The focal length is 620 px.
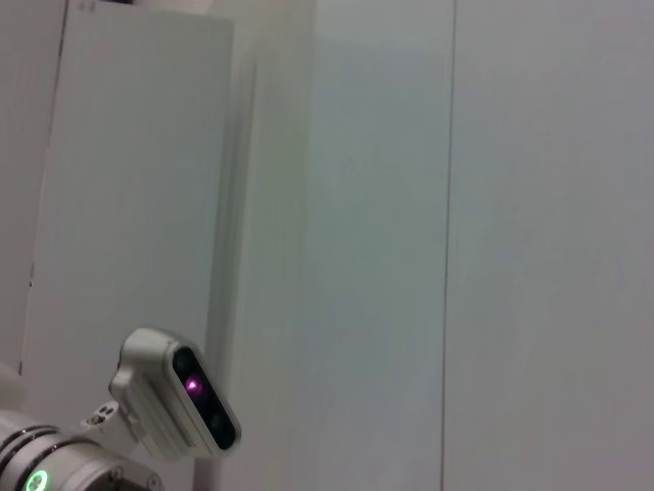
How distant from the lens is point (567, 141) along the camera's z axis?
1.752ft

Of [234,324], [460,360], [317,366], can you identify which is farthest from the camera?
[234,324]

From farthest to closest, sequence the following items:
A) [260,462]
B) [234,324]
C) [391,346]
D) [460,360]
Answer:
[234,324] > [260,462] > [391,346] > [460,360]

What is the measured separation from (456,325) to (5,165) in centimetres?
112.2

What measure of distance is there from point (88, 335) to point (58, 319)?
7.0 cm

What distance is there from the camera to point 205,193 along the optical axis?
56.12 inches

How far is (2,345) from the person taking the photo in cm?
132.3

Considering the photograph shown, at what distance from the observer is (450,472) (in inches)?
24.52

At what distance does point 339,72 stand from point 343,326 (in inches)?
15.38

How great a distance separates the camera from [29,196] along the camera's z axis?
135.1 centimetres

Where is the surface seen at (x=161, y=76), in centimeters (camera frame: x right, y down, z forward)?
(-39.3, -39.4, 142.5)

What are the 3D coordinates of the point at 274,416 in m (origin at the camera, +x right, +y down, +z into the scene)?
(-0.100, 0.282, 1.040)

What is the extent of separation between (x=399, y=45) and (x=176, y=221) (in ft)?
2.558

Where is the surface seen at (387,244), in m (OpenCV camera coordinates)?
(0.067, -0.004, 0.771)

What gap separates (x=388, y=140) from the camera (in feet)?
2.615

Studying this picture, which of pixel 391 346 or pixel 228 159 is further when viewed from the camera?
pixel 228 159

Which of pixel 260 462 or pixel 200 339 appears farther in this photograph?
pixel 200 339

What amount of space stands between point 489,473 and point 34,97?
1247mm

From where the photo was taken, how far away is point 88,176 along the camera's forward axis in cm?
138.0

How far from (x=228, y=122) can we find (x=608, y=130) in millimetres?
1085

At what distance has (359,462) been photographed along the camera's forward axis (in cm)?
77.4

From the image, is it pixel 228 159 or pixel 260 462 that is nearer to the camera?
pixel 260 462

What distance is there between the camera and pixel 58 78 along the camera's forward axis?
1.383 meters
